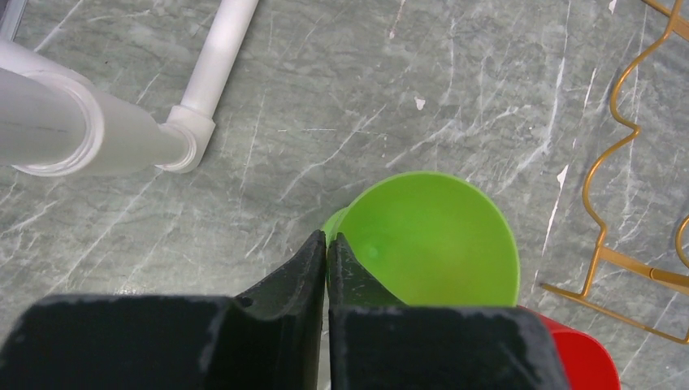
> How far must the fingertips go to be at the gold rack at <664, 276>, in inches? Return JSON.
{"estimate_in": 14.3}
